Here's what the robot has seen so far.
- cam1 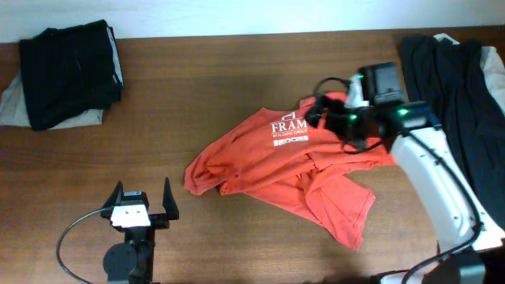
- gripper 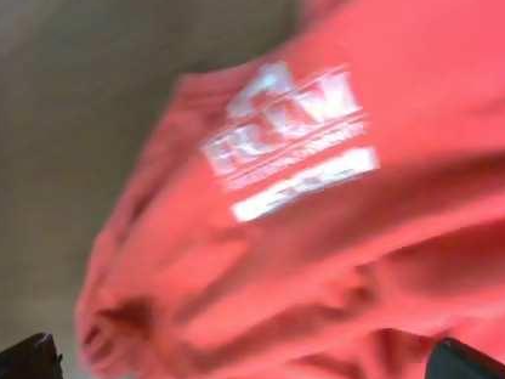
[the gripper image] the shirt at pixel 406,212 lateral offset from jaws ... right 0.089 meters
